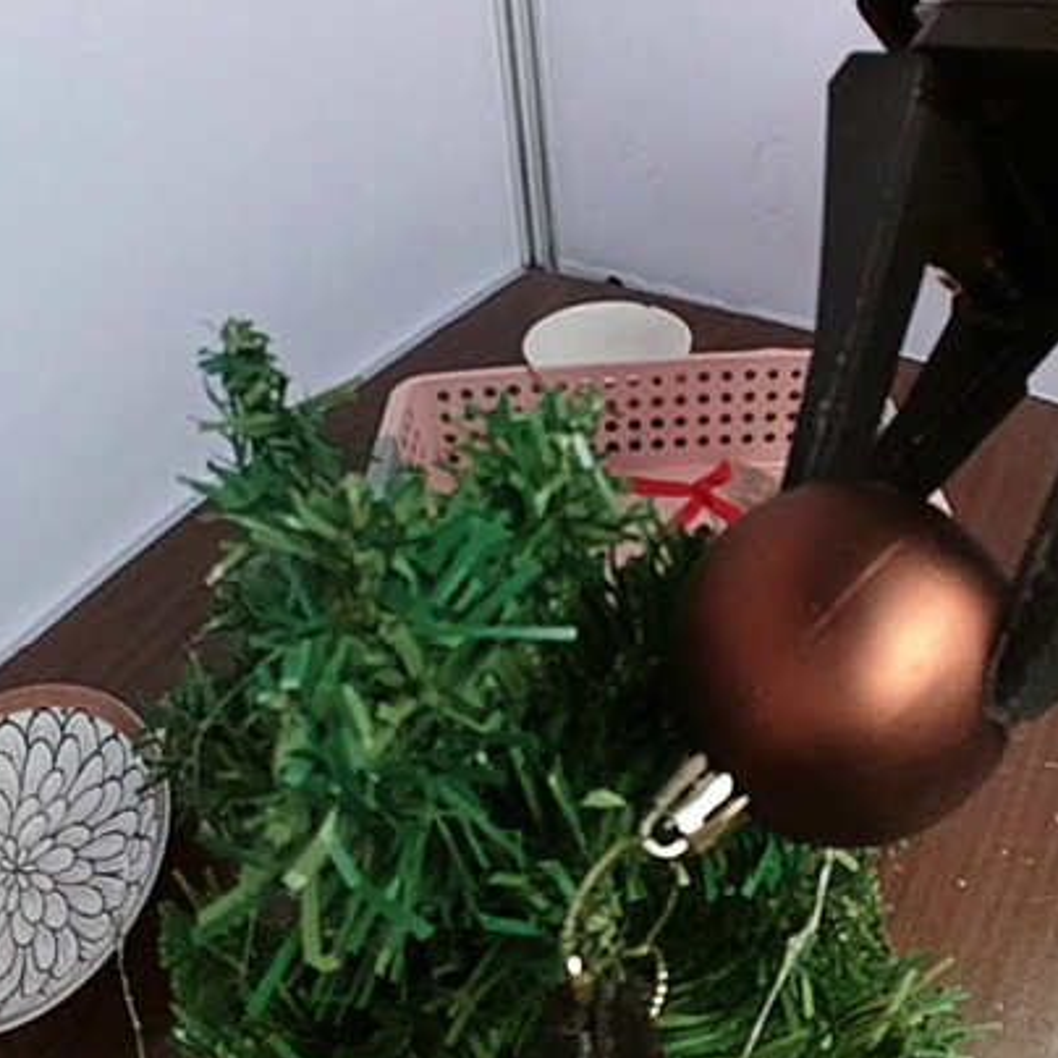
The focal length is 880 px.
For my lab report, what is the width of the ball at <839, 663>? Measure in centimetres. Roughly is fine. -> Around 4 centimeters across.
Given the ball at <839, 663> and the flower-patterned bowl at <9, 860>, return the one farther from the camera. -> The flower-patterned bowl, I'd say.
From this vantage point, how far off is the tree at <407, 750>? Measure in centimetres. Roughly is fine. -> Approximately 11 centimeters.
